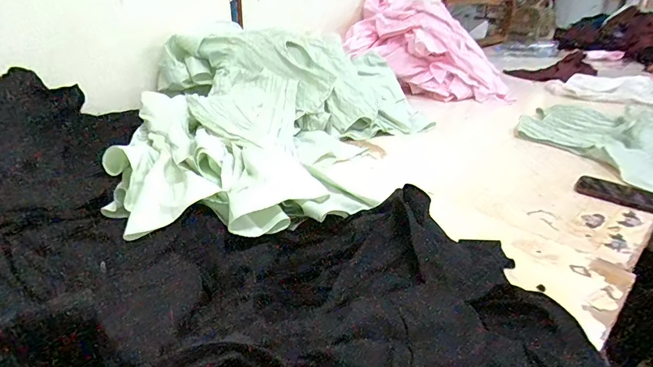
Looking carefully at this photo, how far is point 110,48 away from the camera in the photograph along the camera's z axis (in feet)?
3.507

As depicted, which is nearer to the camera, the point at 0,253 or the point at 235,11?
the point at 0,253

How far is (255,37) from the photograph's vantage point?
113.1cm

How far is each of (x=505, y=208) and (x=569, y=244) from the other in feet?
0.432

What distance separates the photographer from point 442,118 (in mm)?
1228

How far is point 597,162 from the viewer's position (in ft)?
3.169

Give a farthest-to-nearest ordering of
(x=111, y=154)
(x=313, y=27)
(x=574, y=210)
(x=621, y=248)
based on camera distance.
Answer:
1. (x=313, y=27)
2. (x=574, y=210)
3. (x=621, y=248)
4. (x=111, y=154)

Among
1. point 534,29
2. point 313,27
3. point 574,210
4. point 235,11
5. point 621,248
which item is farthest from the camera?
point 534,29

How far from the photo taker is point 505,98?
1410 mm

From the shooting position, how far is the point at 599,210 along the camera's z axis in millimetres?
787

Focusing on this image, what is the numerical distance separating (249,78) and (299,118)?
177mm

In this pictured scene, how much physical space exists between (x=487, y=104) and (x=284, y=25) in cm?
76.5

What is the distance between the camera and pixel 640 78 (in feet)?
4.837

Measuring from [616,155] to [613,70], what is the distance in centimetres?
171.4

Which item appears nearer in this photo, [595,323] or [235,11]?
[595,323]

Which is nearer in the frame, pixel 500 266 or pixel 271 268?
pixel 271 268

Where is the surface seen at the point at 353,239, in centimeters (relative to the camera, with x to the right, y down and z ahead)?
(4.0, 8.2, 58.8)

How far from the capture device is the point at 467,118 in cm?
125.7

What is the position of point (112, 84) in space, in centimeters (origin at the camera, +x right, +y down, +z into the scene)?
(-58.8, -27.3, 109.7)

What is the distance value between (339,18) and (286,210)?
45.53 inches

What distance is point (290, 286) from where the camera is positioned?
0.509 m

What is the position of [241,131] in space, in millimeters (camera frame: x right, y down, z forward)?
(-200, -122, 940)

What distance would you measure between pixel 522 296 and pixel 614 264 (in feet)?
0.729
